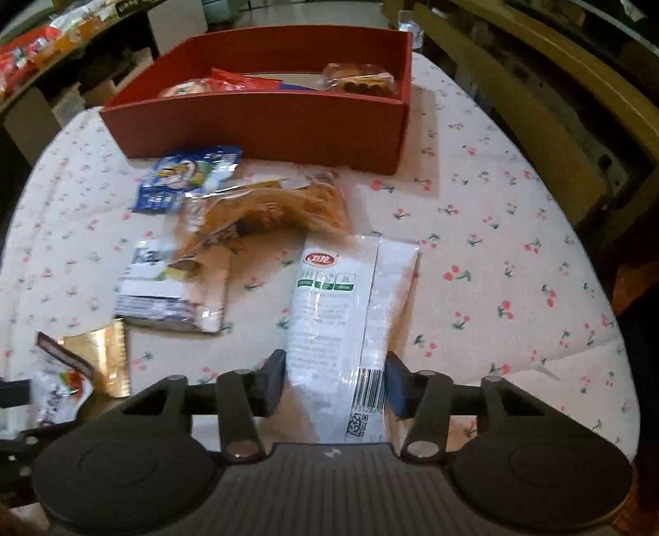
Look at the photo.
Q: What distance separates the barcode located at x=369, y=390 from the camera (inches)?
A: Maybe 4.9 in.
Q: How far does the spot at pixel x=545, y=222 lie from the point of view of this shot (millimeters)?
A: I'd estimate 213 mm.
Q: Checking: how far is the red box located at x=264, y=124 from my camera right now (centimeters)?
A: 20.3 cm, roughly.
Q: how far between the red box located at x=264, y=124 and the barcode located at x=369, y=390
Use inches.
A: It comes to 7.7 in.
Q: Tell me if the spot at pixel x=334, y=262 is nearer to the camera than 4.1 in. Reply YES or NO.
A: NO
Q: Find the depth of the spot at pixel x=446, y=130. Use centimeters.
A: 26.2 cm from the camera.
